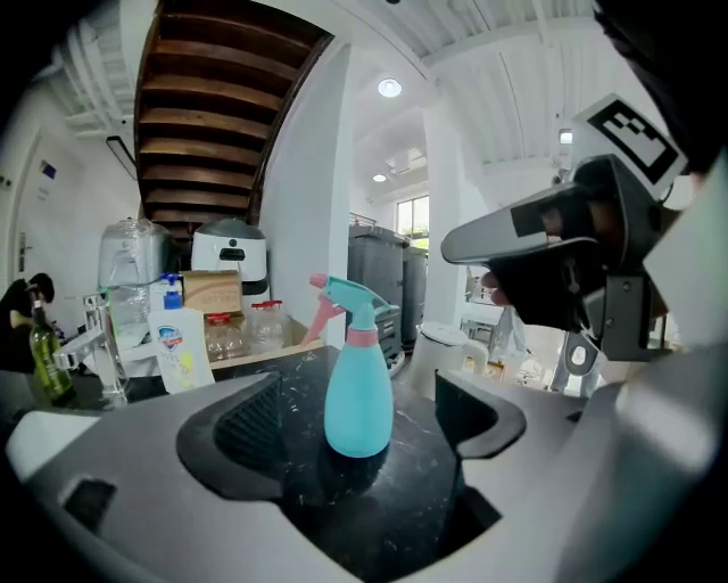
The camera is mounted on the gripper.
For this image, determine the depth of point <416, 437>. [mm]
170 mm

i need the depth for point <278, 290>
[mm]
1228 mm

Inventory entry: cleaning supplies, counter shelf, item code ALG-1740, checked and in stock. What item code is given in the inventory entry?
ALG-1740

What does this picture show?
A wide-angle view past gripper jaws shows a spray bottle on a dark speckled counter, with other bottles, jars and a box behind it and a wooden staircase above.

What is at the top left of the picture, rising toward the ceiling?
A wooden staircase

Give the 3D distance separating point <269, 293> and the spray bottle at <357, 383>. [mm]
1276 mm

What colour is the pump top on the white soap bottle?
Blue

